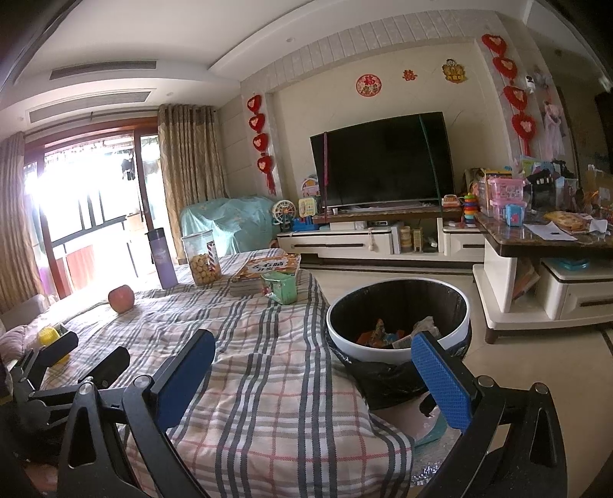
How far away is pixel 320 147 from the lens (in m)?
1.94

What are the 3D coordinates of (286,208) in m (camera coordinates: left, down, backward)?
(0.244, -0.546, -2.324)

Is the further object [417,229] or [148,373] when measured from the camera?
[417,229]

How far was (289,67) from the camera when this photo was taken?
183.6 centimetres

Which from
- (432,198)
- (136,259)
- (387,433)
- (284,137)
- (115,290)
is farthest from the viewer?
(136,259)

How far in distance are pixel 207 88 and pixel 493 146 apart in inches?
118.09

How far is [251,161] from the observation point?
8.599ft

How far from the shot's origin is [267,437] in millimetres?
170

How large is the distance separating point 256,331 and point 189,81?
275.3 centimetres

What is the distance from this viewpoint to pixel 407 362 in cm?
20.7

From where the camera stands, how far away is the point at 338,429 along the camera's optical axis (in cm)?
16.8

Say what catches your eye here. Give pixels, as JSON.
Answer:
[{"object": "round white black-lined trash bin", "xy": [399, 326]}]

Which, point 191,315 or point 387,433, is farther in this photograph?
point 191,315

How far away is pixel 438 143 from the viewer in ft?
4.59

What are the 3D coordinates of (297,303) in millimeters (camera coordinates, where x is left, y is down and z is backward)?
(24, 73, -422)

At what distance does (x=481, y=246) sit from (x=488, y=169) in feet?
2.25

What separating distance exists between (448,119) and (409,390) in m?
2.06

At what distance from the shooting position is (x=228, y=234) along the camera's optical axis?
2.02m
